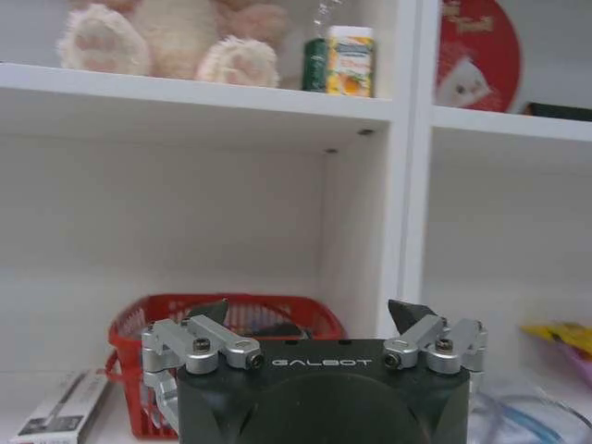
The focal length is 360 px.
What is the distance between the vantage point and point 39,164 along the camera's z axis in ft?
1.596

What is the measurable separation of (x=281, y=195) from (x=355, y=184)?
16.4 cm

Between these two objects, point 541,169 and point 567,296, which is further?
point 567,296

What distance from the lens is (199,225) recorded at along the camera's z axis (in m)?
0.524

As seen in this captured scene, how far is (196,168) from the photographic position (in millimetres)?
517

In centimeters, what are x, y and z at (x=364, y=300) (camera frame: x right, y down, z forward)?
(7.2, 7.4, 35.6)

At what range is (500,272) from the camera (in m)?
0.602

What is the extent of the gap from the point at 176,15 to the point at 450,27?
0.353 meters

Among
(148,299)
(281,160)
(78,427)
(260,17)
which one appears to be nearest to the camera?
(78,427)

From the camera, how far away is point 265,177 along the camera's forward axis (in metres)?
0.533

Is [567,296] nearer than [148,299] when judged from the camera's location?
No

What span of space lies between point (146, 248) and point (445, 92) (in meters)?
0.466

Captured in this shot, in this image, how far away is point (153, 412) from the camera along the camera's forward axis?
1.194ft

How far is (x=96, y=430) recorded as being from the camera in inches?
15.17

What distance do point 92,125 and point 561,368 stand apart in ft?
2.566

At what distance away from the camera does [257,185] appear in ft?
1.745

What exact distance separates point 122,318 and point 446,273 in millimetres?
480

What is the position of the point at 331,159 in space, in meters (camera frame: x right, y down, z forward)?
(0.056, -0.092, 0.507)

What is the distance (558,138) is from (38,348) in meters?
0.676

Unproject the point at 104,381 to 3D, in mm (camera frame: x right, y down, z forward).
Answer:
(-230, 193, 441)

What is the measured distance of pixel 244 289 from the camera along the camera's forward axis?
0.540 metres

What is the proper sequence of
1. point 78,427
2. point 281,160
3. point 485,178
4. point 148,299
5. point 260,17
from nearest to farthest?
point 78,427
point 260,17
point 148,299
point 281,160
point 485,178

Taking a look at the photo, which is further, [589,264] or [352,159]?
[589,264]
